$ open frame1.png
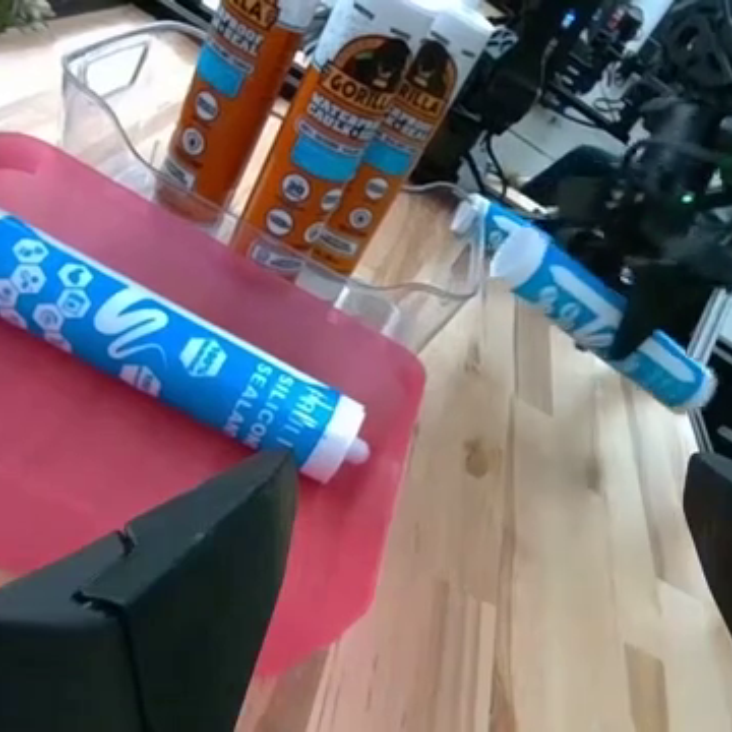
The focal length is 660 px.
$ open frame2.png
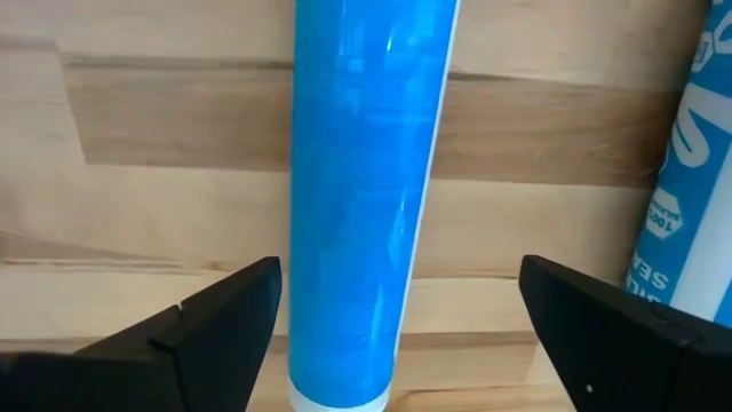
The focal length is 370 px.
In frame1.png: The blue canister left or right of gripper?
right
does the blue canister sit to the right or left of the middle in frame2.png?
right
